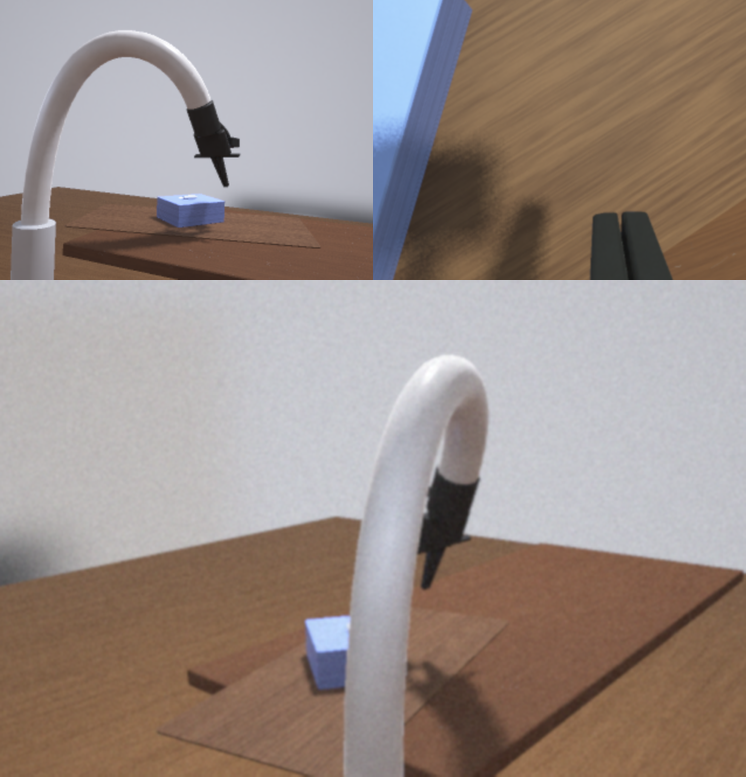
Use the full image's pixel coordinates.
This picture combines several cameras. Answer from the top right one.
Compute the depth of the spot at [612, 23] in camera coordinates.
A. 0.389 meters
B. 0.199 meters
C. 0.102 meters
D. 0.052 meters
B.
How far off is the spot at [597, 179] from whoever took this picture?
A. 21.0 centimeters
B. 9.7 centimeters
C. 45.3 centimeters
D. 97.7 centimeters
A.
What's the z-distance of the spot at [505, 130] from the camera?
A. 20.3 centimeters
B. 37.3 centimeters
A.
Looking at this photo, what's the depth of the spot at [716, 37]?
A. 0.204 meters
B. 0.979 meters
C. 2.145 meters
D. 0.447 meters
A.
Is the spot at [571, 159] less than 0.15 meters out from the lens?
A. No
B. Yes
A.
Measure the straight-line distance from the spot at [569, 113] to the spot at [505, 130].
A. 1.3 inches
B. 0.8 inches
A.
